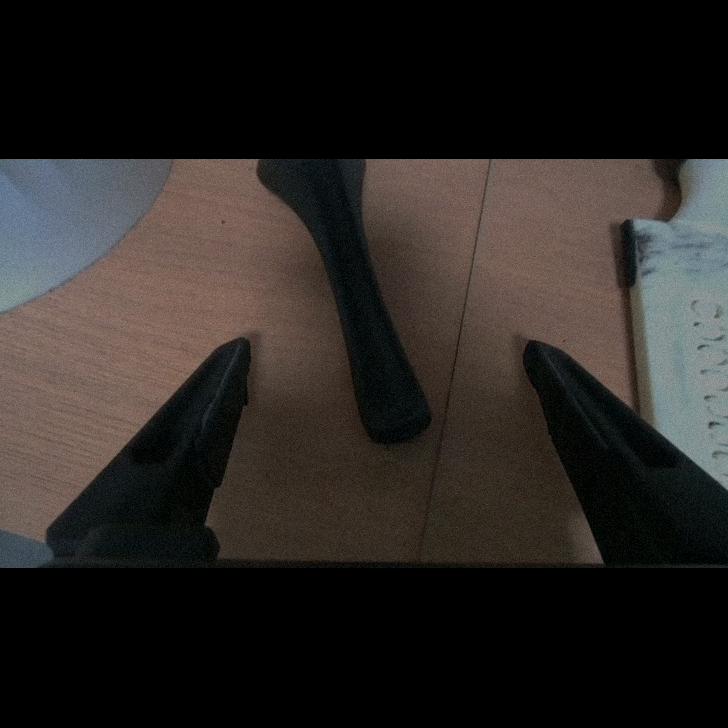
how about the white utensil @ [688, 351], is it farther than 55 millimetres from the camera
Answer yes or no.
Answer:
yes
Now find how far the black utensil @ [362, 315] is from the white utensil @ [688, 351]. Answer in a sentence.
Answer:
The real-world distance between the white utensil @ [688, 351] and the black utensil @ [362, 315] is approximately 114 millimetres.
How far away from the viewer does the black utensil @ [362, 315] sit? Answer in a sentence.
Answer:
The distance from the camera to the black utensil @ [362, 315] comes out to 132 millimetres.
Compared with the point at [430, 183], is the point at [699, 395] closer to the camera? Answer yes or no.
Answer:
yes
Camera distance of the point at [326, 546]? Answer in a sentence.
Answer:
Looking through the camera, the point at [326, 546] is about 125 millimetres away.
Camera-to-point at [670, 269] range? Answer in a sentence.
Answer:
The distance from the camera to the point at [670, 269] comes out to 142 millimetres.
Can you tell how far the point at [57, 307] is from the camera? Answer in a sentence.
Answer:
The camera sees the point at [57, 307] at a depth of 144 millimetres.
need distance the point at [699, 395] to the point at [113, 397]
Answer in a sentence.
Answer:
The actual distance between the point at [699, 395] and the point at [113, 397] is close to 203 millimetres.
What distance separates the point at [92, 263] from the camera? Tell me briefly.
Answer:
The depth of the point at [92, 263] is 149 millimetres.
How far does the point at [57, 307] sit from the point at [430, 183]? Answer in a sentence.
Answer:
The real-world distance between the point at [430, 183] and the point at [57, 307] is approximately 158 millimetres.
